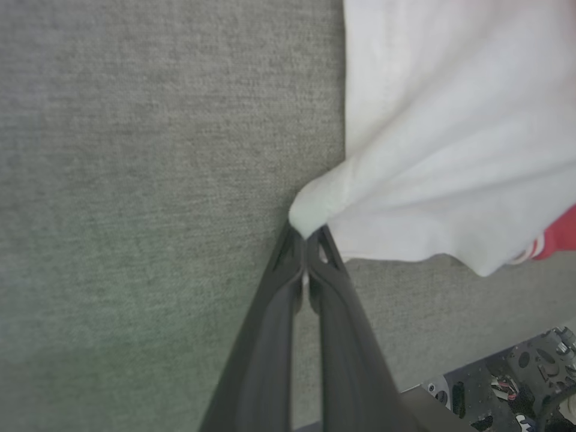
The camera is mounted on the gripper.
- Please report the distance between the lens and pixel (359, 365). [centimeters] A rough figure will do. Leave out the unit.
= 6
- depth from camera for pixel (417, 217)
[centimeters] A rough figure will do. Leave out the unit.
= 11
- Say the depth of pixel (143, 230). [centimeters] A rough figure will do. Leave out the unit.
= 8
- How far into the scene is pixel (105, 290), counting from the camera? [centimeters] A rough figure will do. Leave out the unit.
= 9
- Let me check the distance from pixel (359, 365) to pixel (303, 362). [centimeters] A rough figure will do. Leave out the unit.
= 6
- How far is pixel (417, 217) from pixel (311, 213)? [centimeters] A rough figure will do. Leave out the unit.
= 4
